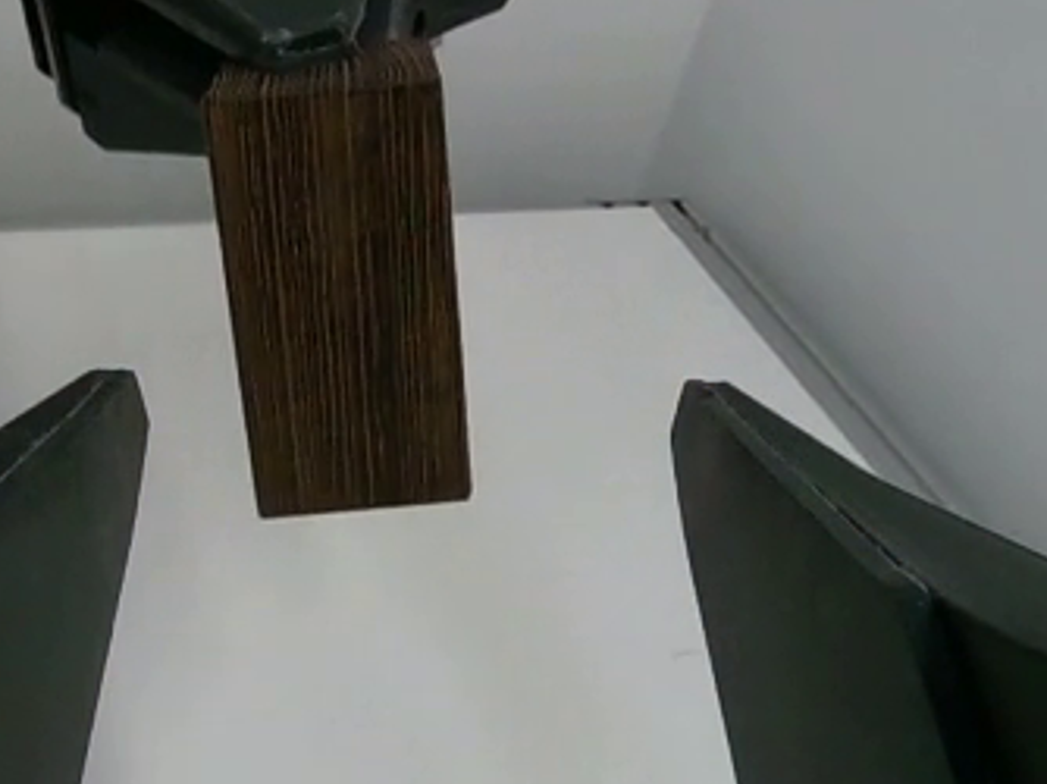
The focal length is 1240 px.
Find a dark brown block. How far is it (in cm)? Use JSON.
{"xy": [327, 152], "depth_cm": 15.2}
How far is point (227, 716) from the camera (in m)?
0.48
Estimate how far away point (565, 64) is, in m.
0.89
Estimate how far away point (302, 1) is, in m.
0.17
